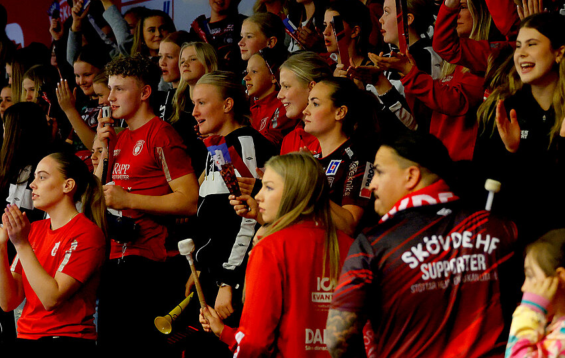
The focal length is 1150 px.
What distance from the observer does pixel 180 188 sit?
20.0ft

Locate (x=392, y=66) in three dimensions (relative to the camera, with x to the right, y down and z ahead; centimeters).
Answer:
(55, -57, 577)

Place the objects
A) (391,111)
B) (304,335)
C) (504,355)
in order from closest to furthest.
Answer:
(504,355)
(304,335)
(391,111)

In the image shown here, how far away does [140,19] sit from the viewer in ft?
29.8

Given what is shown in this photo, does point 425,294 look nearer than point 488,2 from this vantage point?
Yes

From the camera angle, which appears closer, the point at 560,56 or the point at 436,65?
the point at 560,56

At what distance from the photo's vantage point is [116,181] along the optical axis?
20.9ft

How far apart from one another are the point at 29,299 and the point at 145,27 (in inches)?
153

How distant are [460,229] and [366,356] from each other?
50 cm

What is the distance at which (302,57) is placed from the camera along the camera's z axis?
575 centimetres

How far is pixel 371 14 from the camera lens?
7.32 metres

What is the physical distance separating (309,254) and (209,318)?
2.37 ft

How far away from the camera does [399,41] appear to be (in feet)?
20.1

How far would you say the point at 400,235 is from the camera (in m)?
3.56

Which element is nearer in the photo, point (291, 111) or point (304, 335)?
point (304, 335)

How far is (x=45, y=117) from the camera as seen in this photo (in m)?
7.40

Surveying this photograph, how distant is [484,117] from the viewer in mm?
5214

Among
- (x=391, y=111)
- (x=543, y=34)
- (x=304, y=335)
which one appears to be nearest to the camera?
(x=304, y=335)

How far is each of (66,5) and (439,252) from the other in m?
8.43

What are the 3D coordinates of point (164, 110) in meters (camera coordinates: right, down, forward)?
(-0.75, -0.44, 7.42)

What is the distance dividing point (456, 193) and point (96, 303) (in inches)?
93.0

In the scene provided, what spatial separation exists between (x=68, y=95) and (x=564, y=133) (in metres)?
4.14

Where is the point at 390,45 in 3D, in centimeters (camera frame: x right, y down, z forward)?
(62, -77, 654)
